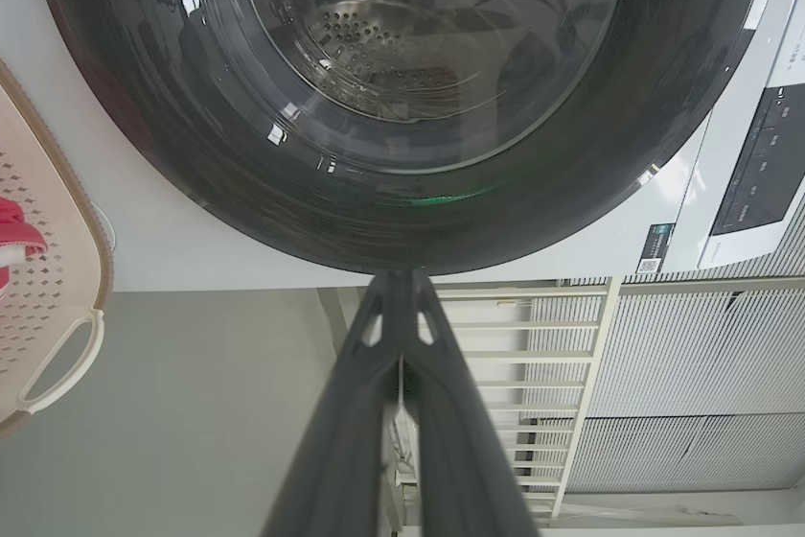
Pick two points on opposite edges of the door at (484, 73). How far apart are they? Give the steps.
Real size ≈ 48.2 cm
Edges: (82, 73), (731, 73)
Size in the image = 731 - 82 = 649 px
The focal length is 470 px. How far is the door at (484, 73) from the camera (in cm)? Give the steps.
Distance = focal length × real size / size in the image = 470 × 48.2 / 649 = 34.9 cm
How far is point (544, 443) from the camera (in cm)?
212.6
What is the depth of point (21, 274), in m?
0.452
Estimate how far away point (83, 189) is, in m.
0.461
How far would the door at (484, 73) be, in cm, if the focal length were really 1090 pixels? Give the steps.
Distance = focal length × real size / size in the image = 1090 × 48.2 / 649 = 81.0 cm
